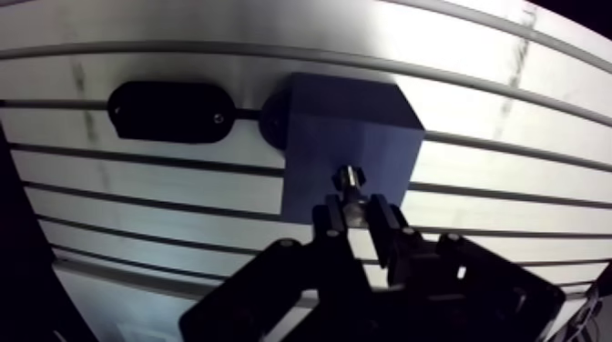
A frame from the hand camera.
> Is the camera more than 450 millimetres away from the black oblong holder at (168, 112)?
No
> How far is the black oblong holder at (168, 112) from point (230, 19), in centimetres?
The distance of the black oblong holder at (168, 112) from point (230, 19) is about 8.1 centimetres.
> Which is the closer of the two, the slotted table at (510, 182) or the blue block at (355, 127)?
In this photo, of the slotted table at (510, 182) and the blue block at (355, 127), the one closer to the camera is the blue block.
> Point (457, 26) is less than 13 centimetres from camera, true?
No
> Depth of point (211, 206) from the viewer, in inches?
Looking through the camera, point (211, 206) is about 12.5 inches away.
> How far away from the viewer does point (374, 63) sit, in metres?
Measured from the camera, point (374, 63) is 0.233 metres away.
